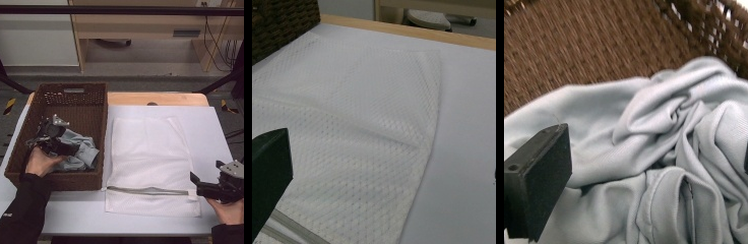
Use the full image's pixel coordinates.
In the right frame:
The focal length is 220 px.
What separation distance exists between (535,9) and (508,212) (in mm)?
243

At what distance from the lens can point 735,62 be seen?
6.85 inches

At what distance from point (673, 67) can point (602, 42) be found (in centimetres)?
7.6

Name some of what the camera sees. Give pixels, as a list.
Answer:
- garment (664,152)

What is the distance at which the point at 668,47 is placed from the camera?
0.209m

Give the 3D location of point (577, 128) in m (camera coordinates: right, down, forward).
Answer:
(-0.038, 0.005, 0.175)

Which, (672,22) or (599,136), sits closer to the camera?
(599,136)

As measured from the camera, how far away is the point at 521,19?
0.242 m

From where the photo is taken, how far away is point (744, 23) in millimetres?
149

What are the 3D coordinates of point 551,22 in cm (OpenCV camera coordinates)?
(-7.9, -10.5, 23.6)

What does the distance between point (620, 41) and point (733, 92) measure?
0.133 m

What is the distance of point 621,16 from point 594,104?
113mm

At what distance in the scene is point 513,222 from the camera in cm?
6.5

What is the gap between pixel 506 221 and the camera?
0.209ft

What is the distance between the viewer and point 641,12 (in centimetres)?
22.7

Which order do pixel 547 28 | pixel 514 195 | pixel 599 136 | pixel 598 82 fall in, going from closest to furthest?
pixel 514 195 → pixel 599 136 → pixel 598 82 → pixel 547 28

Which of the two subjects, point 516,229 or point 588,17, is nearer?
point 516,229

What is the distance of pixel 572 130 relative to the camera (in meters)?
0.175
